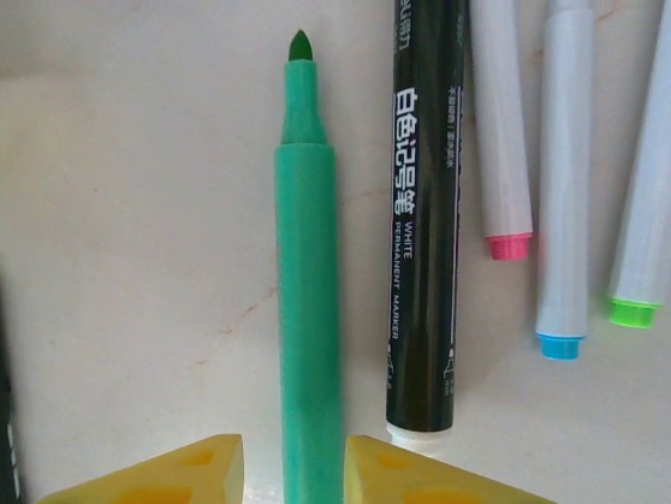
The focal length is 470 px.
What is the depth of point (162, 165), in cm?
13.0
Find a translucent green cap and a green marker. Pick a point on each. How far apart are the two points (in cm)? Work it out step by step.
Translucent green cap: pixel (628, 313), depth ≈ 9.8 cm
Green marker: pixel (307, 221), depth ≈ 10.8 cm
Difference across the image ≈ 7.0 cm
Depth difference = 10.8 - 9.8 = 1.0 cm
Total distance = √(difference across the image² + depth difference²) = √(7.0² + 1.0²) = 7.1 cm
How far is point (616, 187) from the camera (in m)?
0.102
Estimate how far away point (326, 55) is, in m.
0.115
